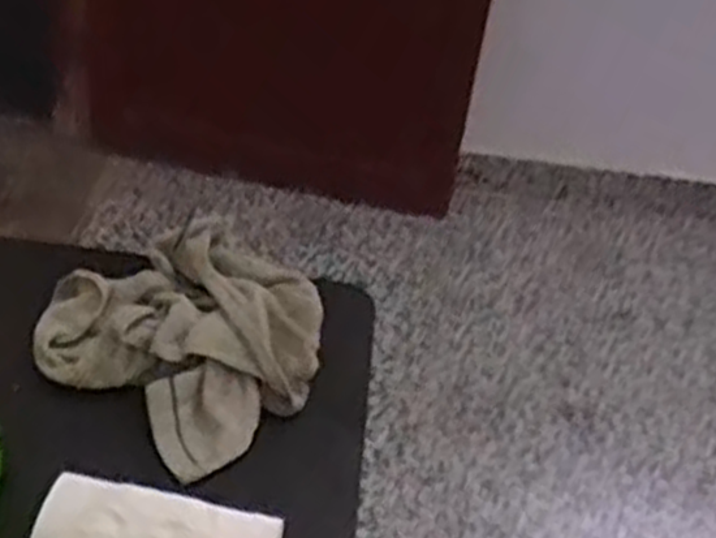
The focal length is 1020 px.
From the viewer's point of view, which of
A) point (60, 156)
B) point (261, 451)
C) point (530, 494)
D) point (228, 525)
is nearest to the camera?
point (228, 525)

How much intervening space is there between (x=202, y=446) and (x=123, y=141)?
69.74 inches

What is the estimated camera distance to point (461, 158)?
2.229 metres

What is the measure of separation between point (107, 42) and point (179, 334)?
61.52 inches

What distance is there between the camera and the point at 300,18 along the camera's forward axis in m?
2.078

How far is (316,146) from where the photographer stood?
2323 millimetres

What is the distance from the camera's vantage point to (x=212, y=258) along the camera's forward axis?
0.812 metres

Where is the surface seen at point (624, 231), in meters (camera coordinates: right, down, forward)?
(0.520, -0.074, 1.990)

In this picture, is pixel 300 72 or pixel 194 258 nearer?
pixel 194 258

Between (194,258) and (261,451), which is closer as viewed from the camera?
(261,451)

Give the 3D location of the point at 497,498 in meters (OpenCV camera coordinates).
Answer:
(0.223, 0.365, 1.627)

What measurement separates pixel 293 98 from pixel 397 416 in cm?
82.3

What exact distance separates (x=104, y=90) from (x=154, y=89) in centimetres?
11.3

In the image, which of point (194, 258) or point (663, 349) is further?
point (663, 349)

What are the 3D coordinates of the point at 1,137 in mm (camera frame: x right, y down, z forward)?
(-725, -268, 2069)

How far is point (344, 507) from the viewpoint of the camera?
2.377ft

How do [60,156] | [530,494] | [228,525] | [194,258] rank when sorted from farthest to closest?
[60,156], [530,494], [194,258], [228,525]

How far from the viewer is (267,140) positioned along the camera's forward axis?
7.728ft

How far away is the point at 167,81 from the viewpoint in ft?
7.413

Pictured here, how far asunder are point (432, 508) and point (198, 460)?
950 millimetres

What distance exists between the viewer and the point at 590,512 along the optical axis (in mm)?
1623

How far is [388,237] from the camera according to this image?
2078 mm

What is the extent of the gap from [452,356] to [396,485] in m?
0.303
